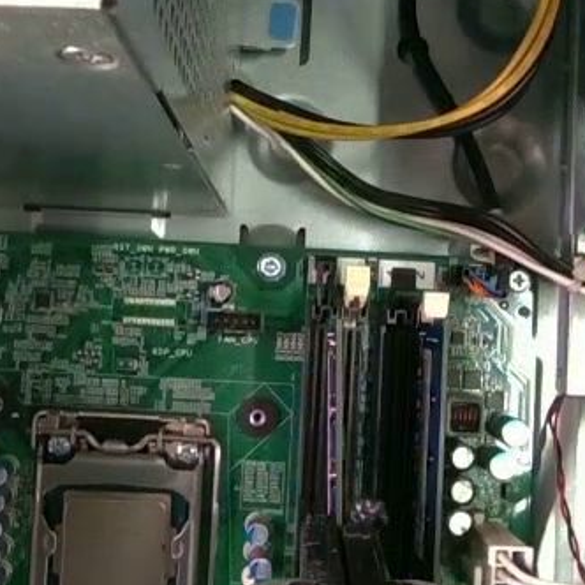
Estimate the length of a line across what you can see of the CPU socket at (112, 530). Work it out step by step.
Physical size ≈ 5.1 cm
Opposite edges: (35, 528), (216, 533)
Size in the image = √((216 - 35)² + (533 - 528)²) = 181 px
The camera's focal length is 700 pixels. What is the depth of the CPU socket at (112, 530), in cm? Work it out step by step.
Distance from the camera = focal length · physical size / size in the image = 700 · 5.1 / 181 = 19.7 cm
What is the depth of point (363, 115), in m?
0.219
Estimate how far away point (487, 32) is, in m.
0.222
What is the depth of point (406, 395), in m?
0.194
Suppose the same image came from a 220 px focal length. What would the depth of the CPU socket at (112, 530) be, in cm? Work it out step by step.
Distance from the camera = focal length · physical size / size in the image = 220 · 5.1 / 181 = 6.2 cm
